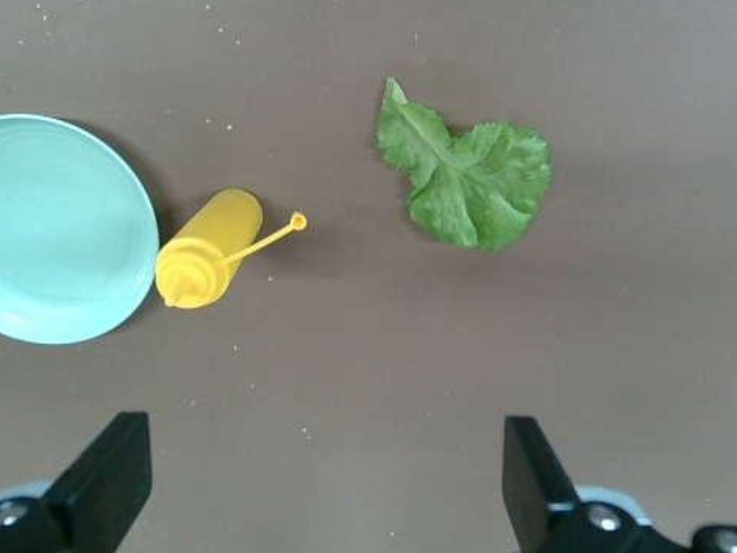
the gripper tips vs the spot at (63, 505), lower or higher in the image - Higher
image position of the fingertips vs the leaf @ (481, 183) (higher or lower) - Lower
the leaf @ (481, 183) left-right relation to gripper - Right
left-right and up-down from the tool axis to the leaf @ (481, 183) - Right 11 cm, then up 4 cm
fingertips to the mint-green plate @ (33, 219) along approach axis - 35 cm
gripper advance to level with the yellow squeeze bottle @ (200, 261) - 21 cm
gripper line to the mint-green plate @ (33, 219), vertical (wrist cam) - Up 1 cm
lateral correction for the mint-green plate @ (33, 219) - Left 28 cm
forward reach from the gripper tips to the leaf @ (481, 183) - 35 cm
